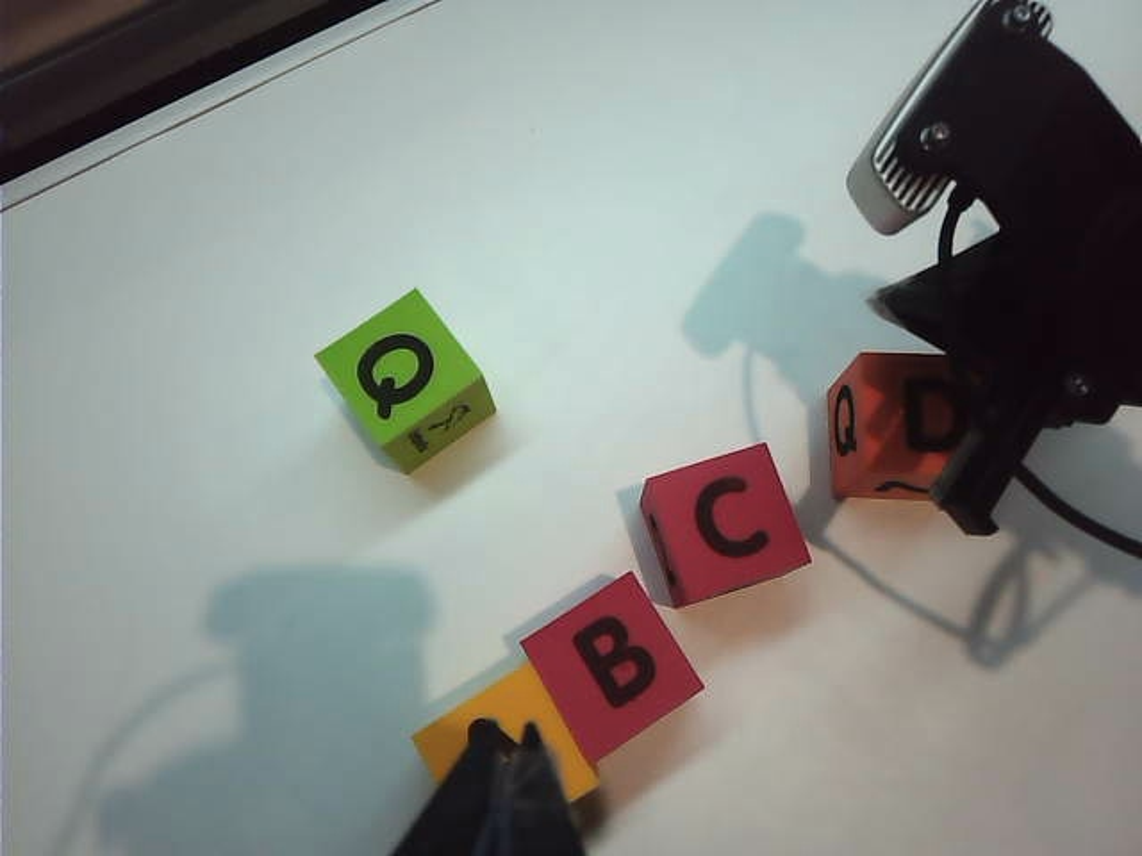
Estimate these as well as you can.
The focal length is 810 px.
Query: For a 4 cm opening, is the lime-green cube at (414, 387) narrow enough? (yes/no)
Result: no
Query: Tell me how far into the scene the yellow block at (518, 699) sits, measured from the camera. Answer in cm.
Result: 29.9 cm
